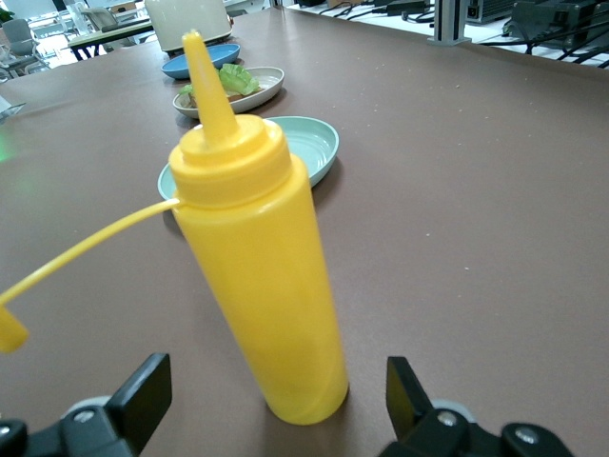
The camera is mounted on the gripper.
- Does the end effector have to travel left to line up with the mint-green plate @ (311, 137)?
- nope
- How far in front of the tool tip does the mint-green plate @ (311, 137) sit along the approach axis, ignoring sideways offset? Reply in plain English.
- The forward distance from the fingertips along the tool axis to the mint-green plate @ (311, 137) is 284 mm.
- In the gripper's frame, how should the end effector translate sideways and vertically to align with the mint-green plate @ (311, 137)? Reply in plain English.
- The in-plane displacement from the gripper axis to the mint-green plate @ (311, 137) amounts to 19 mm right and 136 mm up.
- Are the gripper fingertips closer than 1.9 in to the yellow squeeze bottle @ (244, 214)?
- nope
